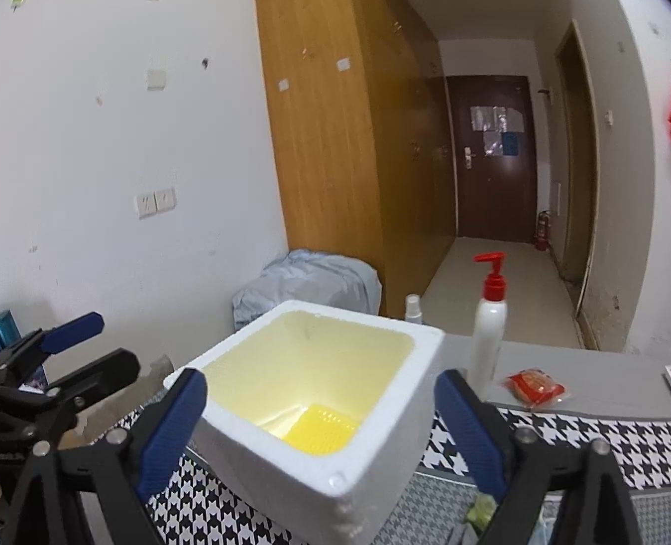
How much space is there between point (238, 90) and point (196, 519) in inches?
64.57

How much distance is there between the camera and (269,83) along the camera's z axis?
142.2 cm

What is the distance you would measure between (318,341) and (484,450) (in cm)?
26.1

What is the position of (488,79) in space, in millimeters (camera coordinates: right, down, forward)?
(1834, -2301, 2761)

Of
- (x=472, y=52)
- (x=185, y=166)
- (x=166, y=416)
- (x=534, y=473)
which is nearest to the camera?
(x=534, y=473)

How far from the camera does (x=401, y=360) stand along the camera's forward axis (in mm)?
264

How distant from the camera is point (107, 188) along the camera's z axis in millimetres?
843

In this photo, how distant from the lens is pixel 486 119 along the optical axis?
2980mm

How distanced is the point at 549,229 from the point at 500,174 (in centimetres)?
87.3

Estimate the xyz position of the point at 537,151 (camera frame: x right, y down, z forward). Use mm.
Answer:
(2373, -1437, 2798)

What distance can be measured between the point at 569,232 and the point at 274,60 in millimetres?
2578

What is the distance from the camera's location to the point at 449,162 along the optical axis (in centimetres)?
314.5

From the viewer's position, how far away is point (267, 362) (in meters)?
0.30

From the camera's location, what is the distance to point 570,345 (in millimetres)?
1429

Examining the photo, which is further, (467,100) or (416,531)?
(467,100)

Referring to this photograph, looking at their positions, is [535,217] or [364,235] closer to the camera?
[364,235]

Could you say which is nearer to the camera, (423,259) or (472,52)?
(423,259)

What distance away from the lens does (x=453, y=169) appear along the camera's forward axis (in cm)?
340.7

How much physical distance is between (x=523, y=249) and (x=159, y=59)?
3687 millimetres

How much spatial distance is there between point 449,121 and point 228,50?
2882mm

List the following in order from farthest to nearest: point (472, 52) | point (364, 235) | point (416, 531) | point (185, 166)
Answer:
point (472, 52) > point (364, 235) > point (185, 166) > point (416, 531)

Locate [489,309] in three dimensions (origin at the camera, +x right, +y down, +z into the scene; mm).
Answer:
(174, 40, 312)

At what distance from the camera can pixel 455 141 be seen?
3285 millimetres
